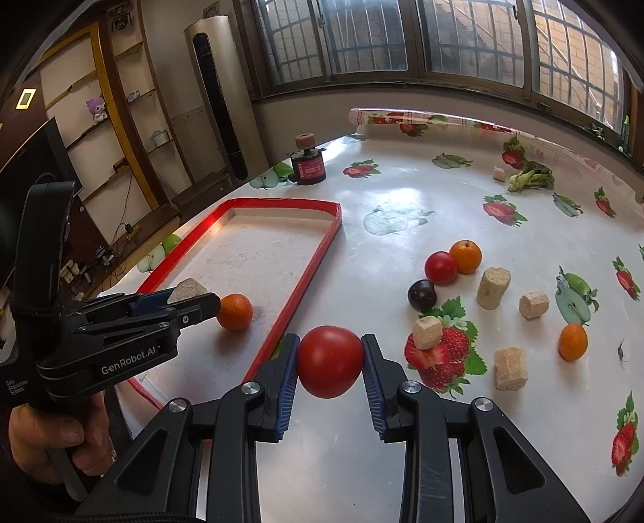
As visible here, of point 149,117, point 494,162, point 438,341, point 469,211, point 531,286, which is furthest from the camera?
point 149,117

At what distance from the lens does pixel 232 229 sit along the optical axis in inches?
14.08

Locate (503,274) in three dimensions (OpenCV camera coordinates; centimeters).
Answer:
(15.8, -0.2, 18.3)

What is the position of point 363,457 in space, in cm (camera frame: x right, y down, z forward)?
(2.4, 12.7, 14.0)

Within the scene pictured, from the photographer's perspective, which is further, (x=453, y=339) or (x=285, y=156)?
(x=285, y=156)

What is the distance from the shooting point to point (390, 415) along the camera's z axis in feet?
0.222

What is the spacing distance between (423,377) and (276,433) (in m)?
0.146

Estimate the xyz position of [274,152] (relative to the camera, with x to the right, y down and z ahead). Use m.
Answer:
(-0.487, -1.119, 1.993)

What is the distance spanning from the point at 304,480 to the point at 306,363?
0.373 feet

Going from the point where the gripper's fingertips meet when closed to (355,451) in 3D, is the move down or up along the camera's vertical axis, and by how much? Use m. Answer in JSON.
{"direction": "down", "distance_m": 0.087}

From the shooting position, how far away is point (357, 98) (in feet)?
4.025

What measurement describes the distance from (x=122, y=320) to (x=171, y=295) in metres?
0.069

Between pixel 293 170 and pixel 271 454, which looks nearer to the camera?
pixel 271 454

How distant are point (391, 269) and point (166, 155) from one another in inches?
82.88

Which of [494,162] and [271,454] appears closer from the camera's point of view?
[271,454]

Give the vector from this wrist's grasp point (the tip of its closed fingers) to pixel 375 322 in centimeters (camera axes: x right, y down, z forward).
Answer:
(4.1, 0.4, 8.8)

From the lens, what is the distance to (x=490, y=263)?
0.237 m

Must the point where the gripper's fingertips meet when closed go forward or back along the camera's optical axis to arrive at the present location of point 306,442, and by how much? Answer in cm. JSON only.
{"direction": "forward", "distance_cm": 2.4}

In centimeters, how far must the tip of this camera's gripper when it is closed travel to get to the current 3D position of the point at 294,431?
9.0

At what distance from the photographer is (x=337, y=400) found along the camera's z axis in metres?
0.174

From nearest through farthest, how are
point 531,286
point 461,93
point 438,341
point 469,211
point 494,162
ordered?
point 438,341 → point 531,286 → point 469,211 → point 494,162 → point 461,93

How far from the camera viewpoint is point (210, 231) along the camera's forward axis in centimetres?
35.1

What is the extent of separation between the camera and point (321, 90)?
131.8 cm

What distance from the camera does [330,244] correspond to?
301 millimetres

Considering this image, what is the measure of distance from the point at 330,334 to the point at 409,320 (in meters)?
0.129

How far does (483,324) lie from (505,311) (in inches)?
1.26

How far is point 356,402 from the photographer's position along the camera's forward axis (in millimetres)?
170
